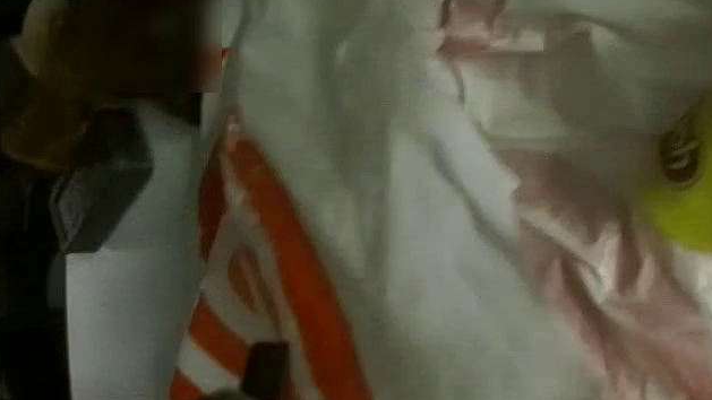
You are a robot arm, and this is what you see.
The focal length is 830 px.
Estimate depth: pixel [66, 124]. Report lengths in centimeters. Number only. 58.3
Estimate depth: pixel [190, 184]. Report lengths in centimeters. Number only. 54.6
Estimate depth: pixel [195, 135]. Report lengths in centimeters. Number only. 53.8
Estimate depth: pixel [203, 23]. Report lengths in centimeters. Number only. 50.2
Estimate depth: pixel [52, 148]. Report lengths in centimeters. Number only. 59.3
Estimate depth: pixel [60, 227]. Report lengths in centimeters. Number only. 65.8
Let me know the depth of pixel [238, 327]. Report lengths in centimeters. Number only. 36.3
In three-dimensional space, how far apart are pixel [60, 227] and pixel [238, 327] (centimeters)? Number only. 34.8
